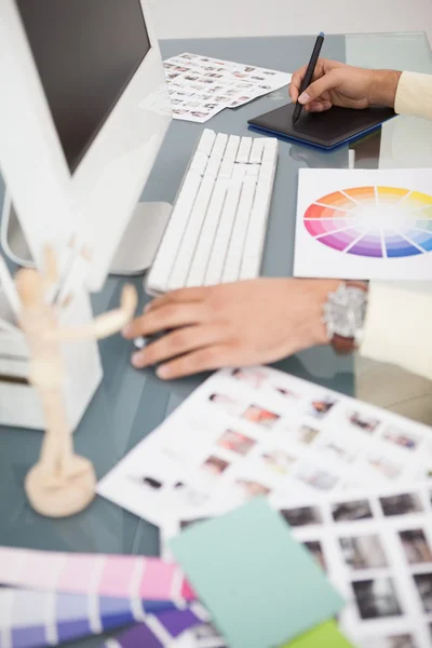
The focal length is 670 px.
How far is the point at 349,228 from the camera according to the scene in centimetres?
99

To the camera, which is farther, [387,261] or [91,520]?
[387,261]

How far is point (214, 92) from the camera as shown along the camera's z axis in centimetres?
152

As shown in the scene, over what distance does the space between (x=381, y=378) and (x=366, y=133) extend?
2.37 ft

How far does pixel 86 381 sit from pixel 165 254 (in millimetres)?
255

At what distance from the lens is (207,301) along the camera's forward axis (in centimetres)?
79

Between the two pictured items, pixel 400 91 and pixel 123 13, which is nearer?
pixel 123 13

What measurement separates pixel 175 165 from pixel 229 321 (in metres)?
0.55

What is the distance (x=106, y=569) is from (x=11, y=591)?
0.08 metres

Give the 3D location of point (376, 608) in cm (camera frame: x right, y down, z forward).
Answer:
(12, 22, 52)

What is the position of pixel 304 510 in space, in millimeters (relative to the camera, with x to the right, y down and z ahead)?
(78, 166, 595)

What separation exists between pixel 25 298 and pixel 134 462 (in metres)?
0.22

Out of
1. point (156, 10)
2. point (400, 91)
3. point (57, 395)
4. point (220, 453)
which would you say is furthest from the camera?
point (156, 10)

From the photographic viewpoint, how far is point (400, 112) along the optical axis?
140 centimetres

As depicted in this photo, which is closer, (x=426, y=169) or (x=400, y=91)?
(x=426, y=169)

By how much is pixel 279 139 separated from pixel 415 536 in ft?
3.06

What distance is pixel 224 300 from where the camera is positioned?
2.60ft

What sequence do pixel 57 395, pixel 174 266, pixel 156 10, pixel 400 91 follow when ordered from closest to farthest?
pixel 57 395 < pixel 174 266 < pixel 400 91 < pixel 156 10

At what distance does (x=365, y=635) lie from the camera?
50 centimetres

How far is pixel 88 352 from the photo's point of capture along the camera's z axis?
0.71 metres

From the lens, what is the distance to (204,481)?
2.06 feet

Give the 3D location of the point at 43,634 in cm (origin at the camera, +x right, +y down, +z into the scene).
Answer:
(-13, 24, 52)

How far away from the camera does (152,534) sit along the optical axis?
60 centimetres
